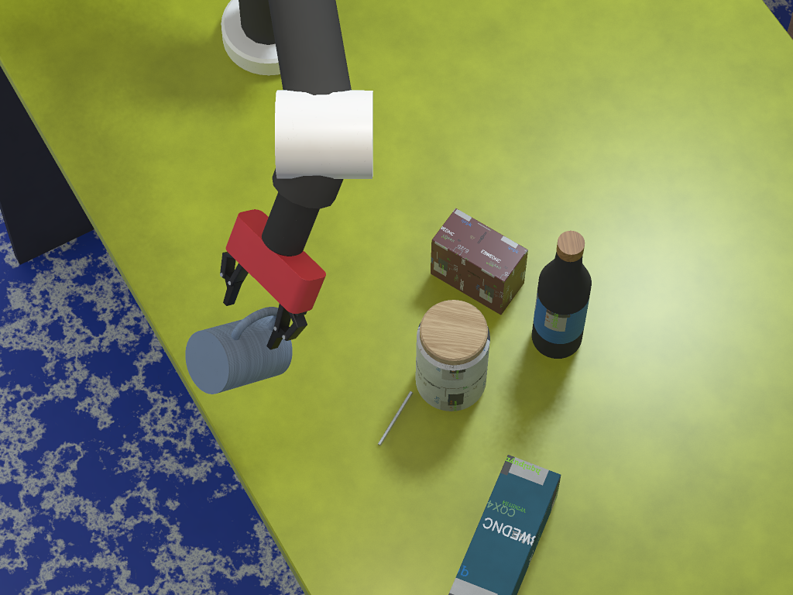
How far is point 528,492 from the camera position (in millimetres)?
2490

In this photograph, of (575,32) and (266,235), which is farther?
(575,32)

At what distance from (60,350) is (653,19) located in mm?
1285

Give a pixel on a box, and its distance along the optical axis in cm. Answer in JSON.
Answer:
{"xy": [478, 261], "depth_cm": 260.1}

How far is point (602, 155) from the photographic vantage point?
9.079 feet

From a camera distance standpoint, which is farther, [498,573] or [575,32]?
[575,32]

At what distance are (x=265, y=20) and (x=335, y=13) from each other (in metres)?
0.412

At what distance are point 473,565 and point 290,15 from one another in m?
0.629

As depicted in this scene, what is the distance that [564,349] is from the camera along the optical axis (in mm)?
2619

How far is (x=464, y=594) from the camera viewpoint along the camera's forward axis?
2.435 metres

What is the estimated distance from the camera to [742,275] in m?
2.691

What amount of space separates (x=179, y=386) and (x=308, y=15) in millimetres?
1421

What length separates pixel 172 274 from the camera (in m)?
2.689

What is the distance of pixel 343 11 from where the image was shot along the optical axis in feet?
9.395

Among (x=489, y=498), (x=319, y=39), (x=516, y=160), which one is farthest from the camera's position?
(x=516, y=160)

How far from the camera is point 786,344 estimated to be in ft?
8.692

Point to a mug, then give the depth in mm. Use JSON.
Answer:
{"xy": [236, 353], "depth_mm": 2435}

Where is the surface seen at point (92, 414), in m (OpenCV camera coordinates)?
(-0.493, 0.190, 3.631)

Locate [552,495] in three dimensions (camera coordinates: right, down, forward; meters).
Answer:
(0.173, 0.220, 2.490)
